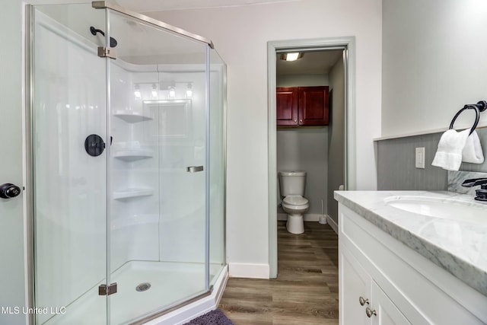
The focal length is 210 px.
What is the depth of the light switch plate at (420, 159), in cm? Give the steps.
Opposite edges: (420, 147), (420, 168)
True size ≈ 12.3 cm
Size in pixels = 168 - 147 = 21 px
Depth = focal length · true size / size in pixels = 210 · 12.3 / 21 = 123.0 cm
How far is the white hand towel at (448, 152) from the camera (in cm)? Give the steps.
Opposite edges: (455, 130), (444, 169)
True size ≈ 17.4 cm
Size in pixels = √((455 - 444)² + (169 - 130)²) = 41 px
Depth = focal length · true size / size in pixels = 210 · 17.4 / 41 = 89.1 cm
